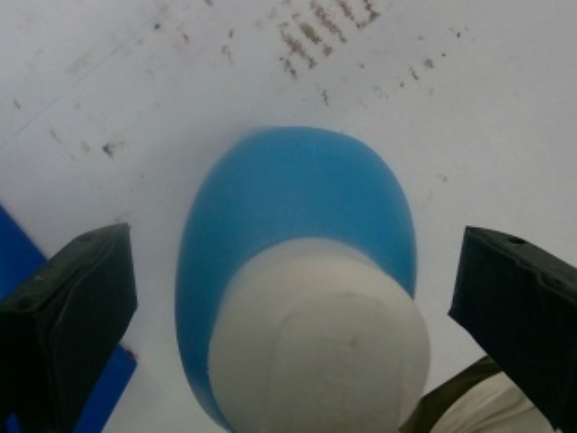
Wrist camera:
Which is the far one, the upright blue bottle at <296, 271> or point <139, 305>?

point <139, 305>

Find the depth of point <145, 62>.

about 21.9 cm

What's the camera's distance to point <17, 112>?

about 21.6 cm

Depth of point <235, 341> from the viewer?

about 5.5 cm

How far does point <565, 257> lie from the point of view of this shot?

about 27.0 cm

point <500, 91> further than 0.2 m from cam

yes

